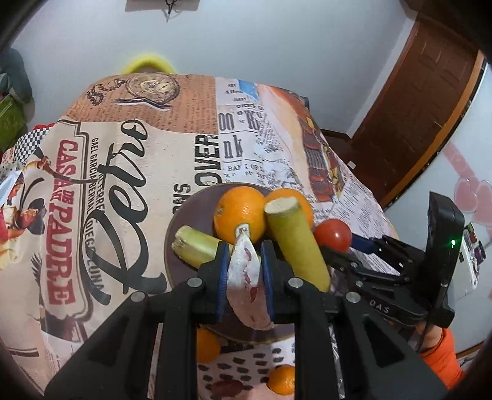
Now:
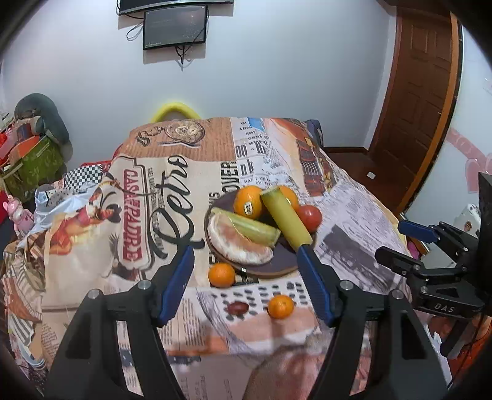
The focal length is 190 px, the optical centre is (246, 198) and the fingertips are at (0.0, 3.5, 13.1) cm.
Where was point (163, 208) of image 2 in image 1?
[102, 211]
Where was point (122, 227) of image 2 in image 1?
[45, 244]
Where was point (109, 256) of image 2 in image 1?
[36, 292]
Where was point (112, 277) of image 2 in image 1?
[43, 334]
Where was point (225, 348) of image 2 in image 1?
out of view
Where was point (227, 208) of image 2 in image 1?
[204, 221]
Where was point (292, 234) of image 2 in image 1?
[311, 279]
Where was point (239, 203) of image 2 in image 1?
[226, 218]
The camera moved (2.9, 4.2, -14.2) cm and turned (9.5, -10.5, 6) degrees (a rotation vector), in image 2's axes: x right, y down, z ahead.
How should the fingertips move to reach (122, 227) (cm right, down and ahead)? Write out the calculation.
Same point in image 1: (45, 244)
Lens distortion: too large to triangulate
Estimated depth ≈ 27.4 cm
Right of the camera ≈ -21.4 cm
Down from the camera ≈ 5.0 cm
Offset = (right, down, depth) − fingertips = (-21.4, 5.0, 27.4) − (0.0, 3.5, 13.1) = (-21.4, 1.5, 14.3) cm
Between the fingers? no
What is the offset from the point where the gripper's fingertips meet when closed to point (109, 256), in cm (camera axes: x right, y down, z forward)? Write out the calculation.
Same point in image 1: (36, 292)
Lens distortion: too large to triangulate
Estimated depth ≈ 24.3 cm
Right of the camera ≈ -22.7 cm
Down from the camera ≈ 9.6 cm
Offset = (right, down, depth) − fingertips = (-22.7, 9.6, 24.3) − (0.0, 3.5, 13.1) = (-22.7, 6.1, 11.2) cm
Between the fingers? no
